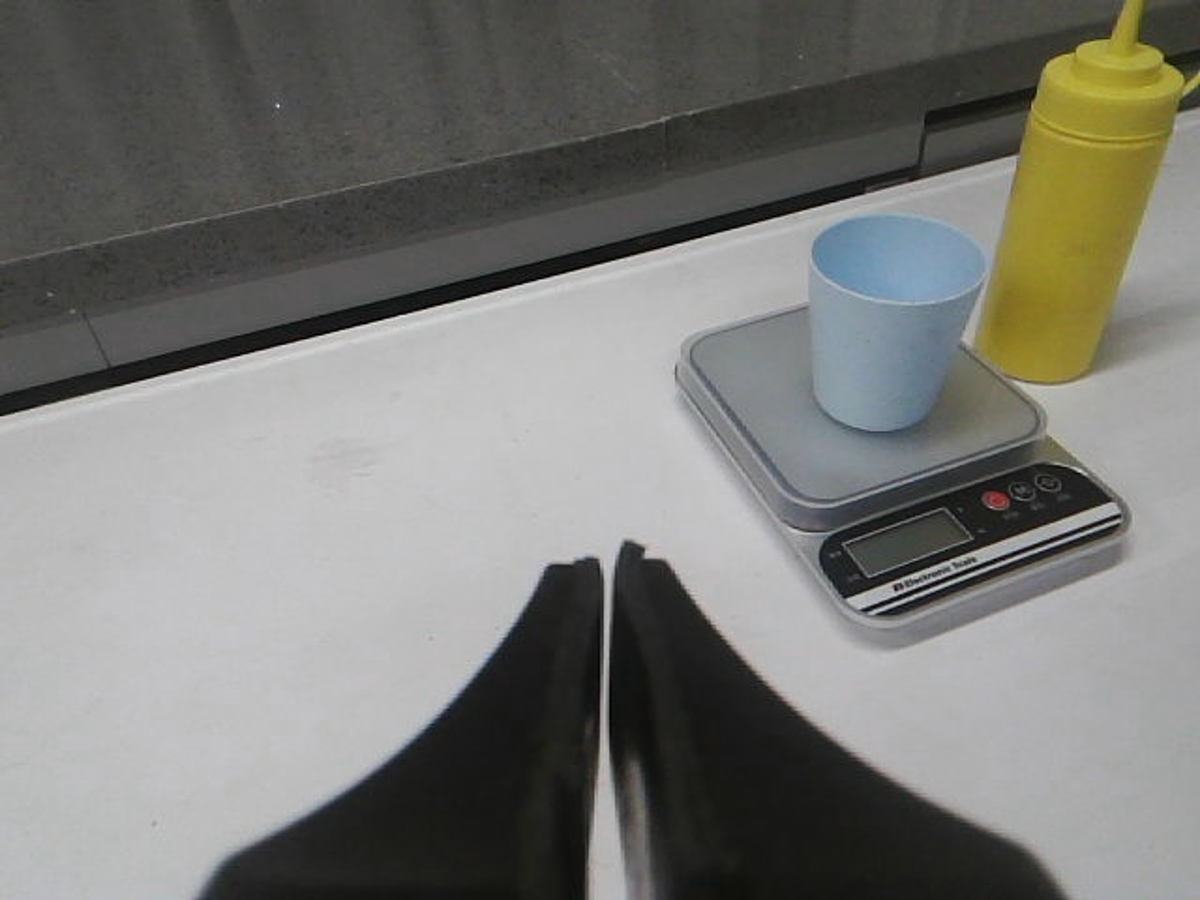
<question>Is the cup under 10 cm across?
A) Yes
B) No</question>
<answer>A</answer>
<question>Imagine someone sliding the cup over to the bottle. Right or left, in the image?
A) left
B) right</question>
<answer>B</answer>
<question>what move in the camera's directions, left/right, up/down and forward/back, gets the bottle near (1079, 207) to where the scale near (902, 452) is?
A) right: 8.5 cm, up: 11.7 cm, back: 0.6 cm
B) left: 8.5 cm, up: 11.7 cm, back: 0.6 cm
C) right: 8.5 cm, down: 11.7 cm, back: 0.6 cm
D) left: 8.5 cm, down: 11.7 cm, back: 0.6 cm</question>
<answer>D</answer>
